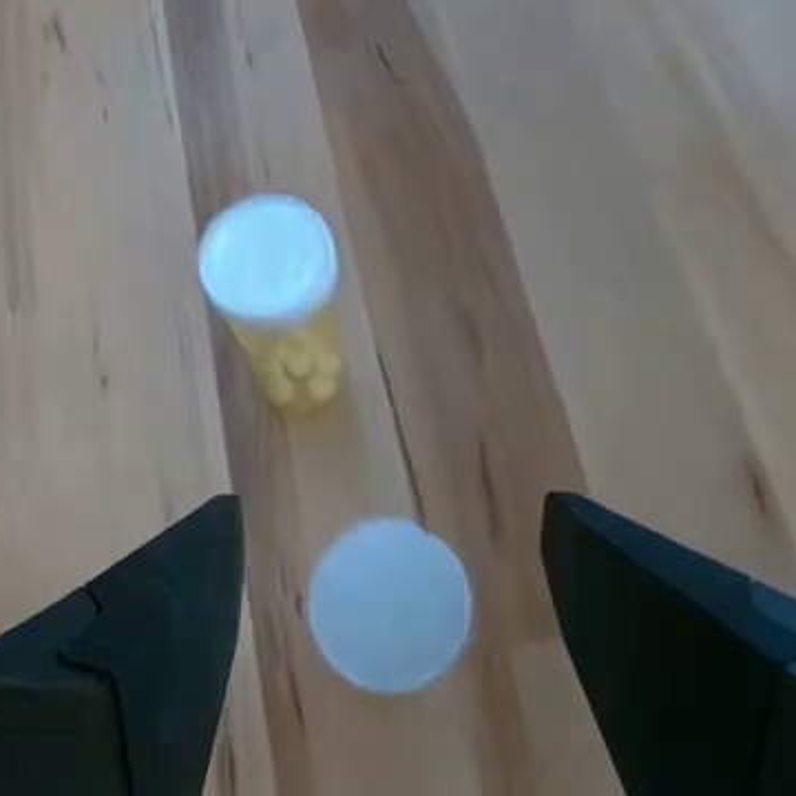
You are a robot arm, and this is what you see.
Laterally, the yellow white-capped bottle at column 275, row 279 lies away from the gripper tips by 0.9 inches to the left.
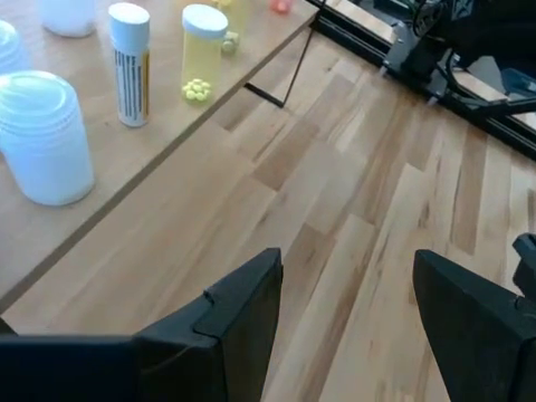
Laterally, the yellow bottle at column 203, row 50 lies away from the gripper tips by 3.5 inches to the left.
